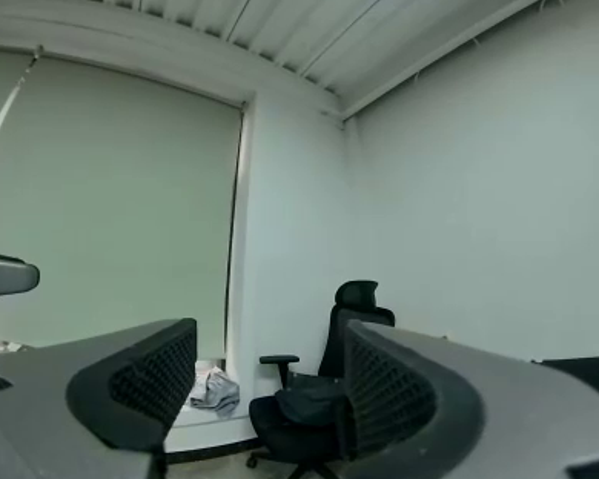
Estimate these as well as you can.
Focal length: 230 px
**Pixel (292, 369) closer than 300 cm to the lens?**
yes

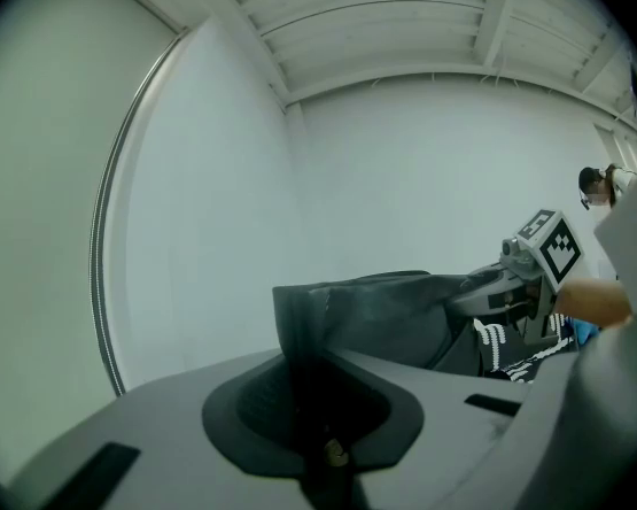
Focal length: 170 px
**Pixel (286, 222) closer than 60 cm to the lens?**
no

